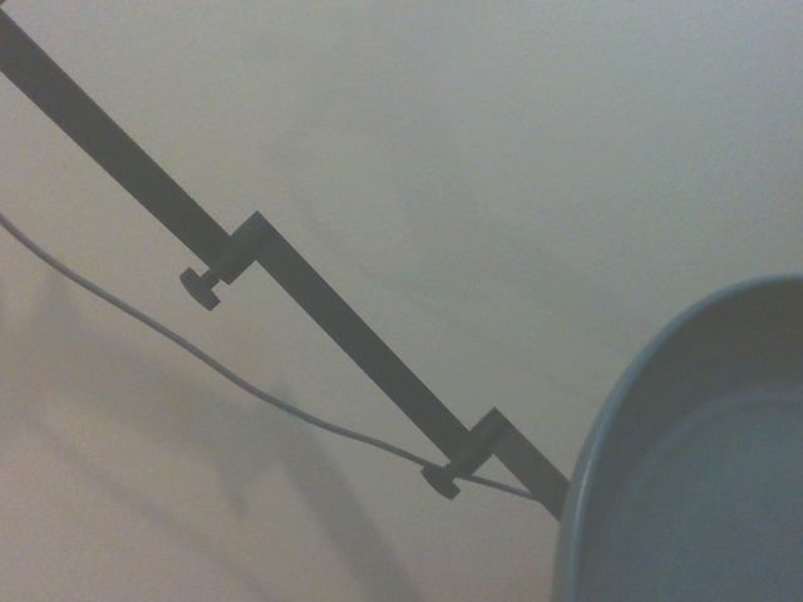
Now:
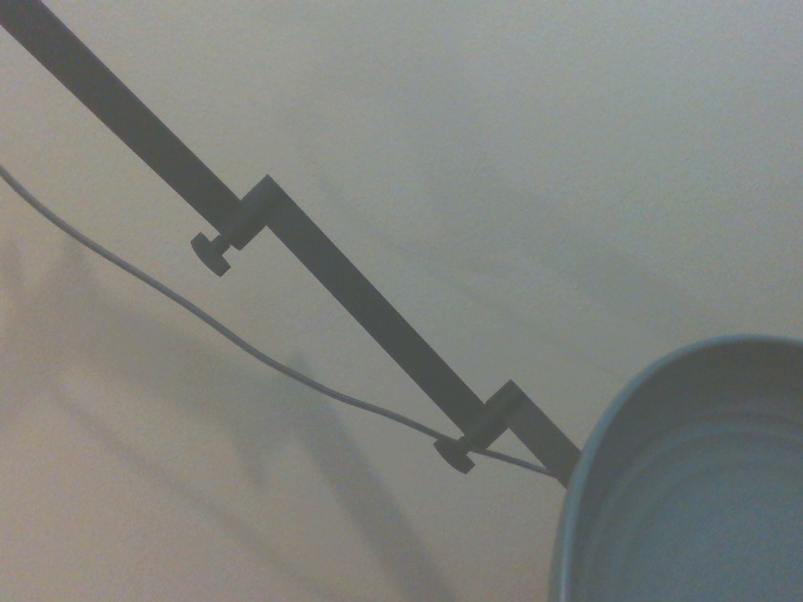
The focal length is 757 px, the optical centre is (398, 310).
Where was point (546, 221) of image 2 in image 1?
[523, 251]
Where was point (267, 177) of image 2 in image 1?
[257, 213]
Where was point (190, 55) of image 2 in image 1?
[176, 91]
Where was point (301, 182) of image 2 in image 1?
[286, 214]
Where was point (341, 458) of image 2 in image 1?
[325, 486]
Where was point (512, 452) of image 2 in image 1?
[497, 477]
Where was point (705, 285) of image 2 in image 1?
[675, 311]
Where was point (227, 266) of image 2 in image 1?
[217, 300]
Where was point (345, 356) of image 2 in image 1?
[329, 385]
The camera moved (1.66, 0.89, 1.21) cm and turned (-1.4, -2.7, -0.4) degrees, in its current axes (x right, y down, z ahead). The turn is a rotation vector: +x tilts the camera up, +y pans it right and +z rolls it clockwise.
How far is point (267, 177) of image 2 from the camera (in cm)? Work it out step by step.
In image 1: (257, 213)
Lens distortion: small
Corrected for the turn = (257, 213) rotated by (1.4, 2.7, 0.4) degrees = (294, 194)
Parallax in x = 294 - 267 = 27 px
Pixels from centre = 294 - 398 = -104 px
Depth = (focal length × move right - pixels from centre × move ahead) / parallax = (757 × 1.66 - (-104) × 1.21) / 27 = (1256.62 - (-125.84)) / 27 = 1382.46 / 27 = 51.2 cm
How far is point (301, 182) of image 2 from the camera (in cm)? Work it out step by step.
In image 1: (286, 214)
Lens distortion: small
Corrected for the turn = (286, 214) rotated by (1.4, 2.7, 0.4) degrees = (323, 195)
Parallax in x = 323 - 301 = 22 px
Pixels from centre = 323 - 398 = -75 px
Depth = (focal length × move right - pixels from centre × move ahead) / parallax = (757 × 1.66 - (-75) × 1.21) / 22 = (1256.62 - (-90.75)) / 22 = 1347.37 / 22 = 61.2 cm
